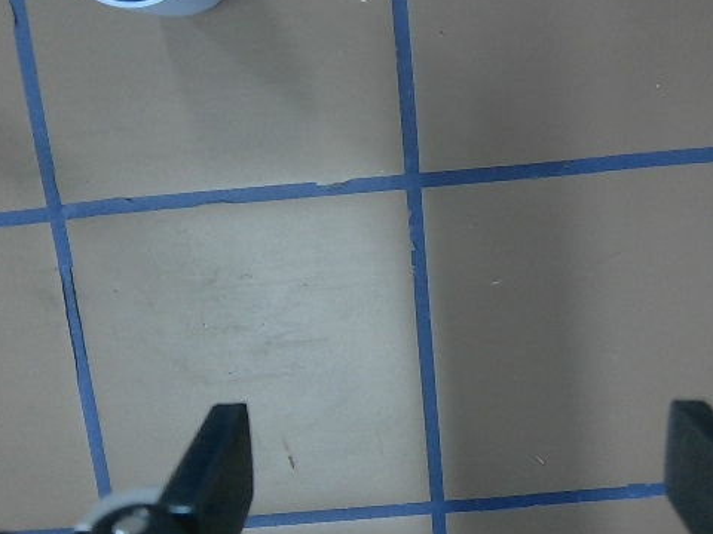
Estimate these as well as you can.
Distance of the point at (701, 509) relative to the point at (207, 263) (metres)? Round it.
0.39 meters

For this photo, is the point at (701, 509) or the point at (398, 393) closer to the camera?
The point at (701, 509)

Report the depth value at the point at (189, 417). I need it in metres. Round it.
0.50 meters

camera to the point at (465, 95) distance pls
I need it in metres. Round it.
0.44 meters

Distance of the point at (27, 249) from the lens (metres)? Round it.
0.48 meters

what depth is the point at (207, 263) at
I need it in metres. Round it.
0.47 meters

